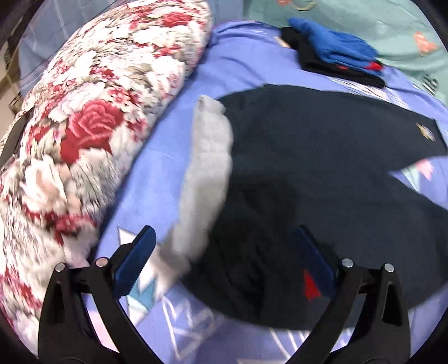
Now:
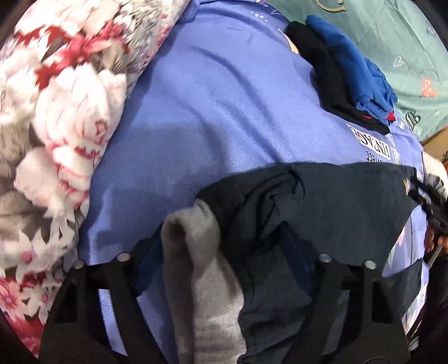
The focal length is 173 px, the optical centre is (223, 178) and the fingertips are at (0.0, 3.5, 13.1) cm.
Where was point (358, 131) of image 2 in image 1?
[341, 81]
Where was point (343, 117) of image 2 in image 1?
[323, 74]
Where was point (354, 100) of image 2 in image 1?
[318, 56]
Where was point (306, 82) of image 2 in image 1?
[288, 60]
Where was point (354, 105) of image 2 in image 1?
[321, 60]
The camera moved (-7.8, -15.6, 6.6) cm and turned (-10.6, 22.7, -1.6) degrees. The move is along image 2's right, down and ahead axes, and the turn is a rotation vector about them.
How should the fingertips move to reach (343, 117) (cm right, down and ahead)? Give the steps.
Same point in image 1: (323, 74)
Lens distortion: noticeable, but triangulation still works here
With the camera's turn undone = (323, 74) rotated by (10.6, -22.7, 1.6) degrees = (255, 46)
Disparity in x = 255 - 343 = -88 px
Pixels from centre = 255 - 223 = 32 px
Depth = (focal length · move right - pixels from centre · move ahead) / disparity = (173 · (-7.8) - 32 · 6.6) / (-88) = (-1349.4 - 211.2) / (-88) = -1560.6 / (-88) = 17.7 cm
Right of the camera ≈ 15.8 cm
Down from the camera ≈ -8.0 cm
From the fingertips = (right, down, depth) - fingertips = (15.8, -8.0, 17.7) - (0.0, 3.5, 13.1) = (15.8, -11.5, 4.6) cm
Would the fingertips close on that exact spot? no
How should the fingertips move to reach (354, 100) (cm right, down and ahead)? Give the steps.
Same point in image 1: (318, 56)
Lens distortion: noticeable, but triangulation still works here
With the camera's turn undone = (318, 56) rotated by (10.6, -22.7, 1.6) degrees = (253, 25)
Disparity in x = 253 - 354 = -101 px
Pixels from centre = 253 - 223 = 30 px
Depth = (focal length · move right - pixels from centre · move ahead) / disparity = (173 · (-7.8) - 30 · 6.6) / (-101) = (-1349.4 - 198) / (-101) = -1547.4 / (-101) = 15.3 cm
Right of the camera ≈ 16.4 cm
Down from the camera ≈ -9.7 cm
From the fingertips = (right, down, depth) - fingertips = (16.4, -9.7, 15.3) - (0.0, 3.5, 13.1) = (16.4, -13.2, 2.2) cm
Would the fingertips close on that exact spot? no
